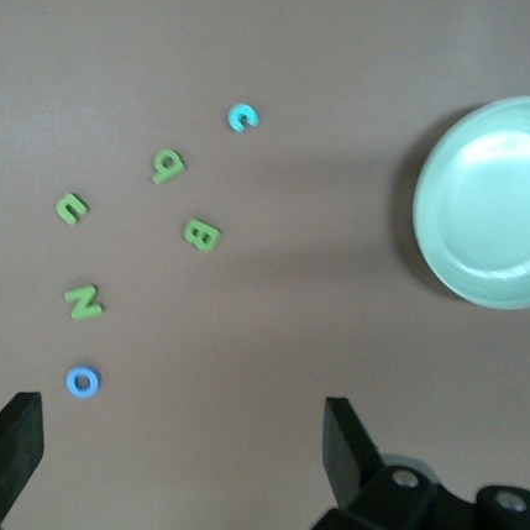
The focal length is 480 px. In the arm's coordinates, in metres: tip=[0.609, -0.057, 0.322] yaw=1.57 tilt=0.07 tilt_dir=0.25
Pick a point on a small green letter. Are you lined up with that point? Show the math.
Small green letter: pixel (200, 234)
Where the gripper would land: (197, 250)
Gap right in the image: about 0.004 m
Gap up in the image: about 0.018 m
Image right, in the arm's axes = (cos(yaw), sin(yaw)) = (cos(1.57), sin(1.57)) = (0.001, 1.000)
Image up, in the arm's axes = (-sin(yaw), cos(yaw)) = (-1.000, 0.001)
Move = gap right * image right + gap up * image up = 0.004 * (0.001, 1.000) + 0.018 * (-1.000, 0.001) = (-0.018, 0.004) m
Target = tip + move = (0.609, -0.057) + (-0.018, 0.004) = (0.591, -0.053) m
Distance to move = sqrt((-0.018)^2 + 0.004^2) = 0.018 m
Lined up (within 0.02 m)? 0.018 < 0.02, so yes
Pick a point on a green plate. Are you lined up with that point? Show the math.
Green plate: pixel (510, 199)
Where the gripper would land: (197, 250)
Gap right in the image: about 0.310 m
Gap up in the image: about 0.045 m
Image right, in the arm's axes = (cos(yaw), sin(yaw)) = (cos(1.57), sin(1.57)) = (0.001, 1.000)
Image up, in the arm's axes = (-sin(yaw), cos(yaw)) = (-1.000, 0.001)
Move = gap right * image right + gap up * image up = 0.310 * (0.001, 1.000) + 0.045 * (-1.000, 0.001) = (-0.045, 0.310) m
Target = tip + move = (0.609, -0.057) + (-0.045, 0.310) = (0.564, 0.253) m
Distance to move = sqrt((-0.045)^2 + 0.310^2) = 0.313 m
Lined up (within 0.02 m)? 0.313 >= 0.02, so no
